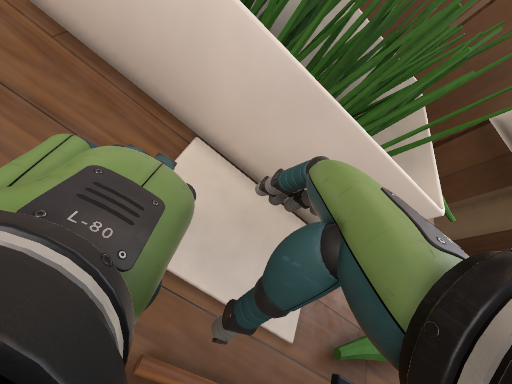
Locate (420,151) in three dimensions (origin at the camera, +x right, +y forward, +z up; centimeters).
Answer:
(41.4, 59.8, 10.2)

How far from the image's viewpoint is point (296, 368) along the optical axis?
44.4cm

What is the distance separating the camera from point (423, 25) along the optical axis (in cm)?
36.6

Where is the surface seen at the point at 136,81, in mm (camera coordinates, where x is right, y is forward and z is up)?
(-236, 469, 218)

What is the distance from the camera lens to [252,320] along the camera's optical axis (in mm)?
127

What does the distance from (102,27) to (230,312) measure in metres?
0.510

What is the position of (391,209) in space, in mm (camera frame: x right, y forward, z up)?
(51, 89, -7)

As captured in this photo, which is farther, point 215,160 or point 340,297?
point 340,297

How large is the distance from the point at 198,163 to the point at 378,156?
33.6cm

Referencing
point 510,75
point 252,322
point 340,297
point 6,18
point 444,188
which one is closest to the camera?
point 252,322

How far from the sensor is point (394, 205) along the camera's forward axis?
93mm

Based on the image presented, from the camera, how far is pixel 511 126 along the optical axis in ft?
4.109

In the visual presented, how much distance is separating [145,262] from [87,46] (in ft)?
1.805

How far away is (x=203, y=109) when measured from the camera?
46.1 centimetres

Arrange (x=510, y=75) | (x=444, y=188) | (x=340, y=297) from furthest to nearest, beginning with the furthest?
(x=444, y=188) > (x=510, y=75) > (x=340, y=297)

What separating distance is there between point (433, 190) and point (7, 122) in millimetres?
751

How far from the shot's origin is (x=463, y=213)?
2292 mm

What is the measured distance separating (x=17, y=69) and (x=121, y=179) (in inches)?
18.13

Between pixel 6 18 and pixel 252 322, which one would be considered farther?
pixel 6 18

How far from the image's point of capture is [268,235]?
1.693 feet

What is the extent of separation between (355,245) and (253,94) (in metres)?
0.370

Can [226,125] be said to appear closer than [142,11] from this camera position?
No

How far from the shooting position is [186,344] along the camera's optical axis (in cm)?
35.9
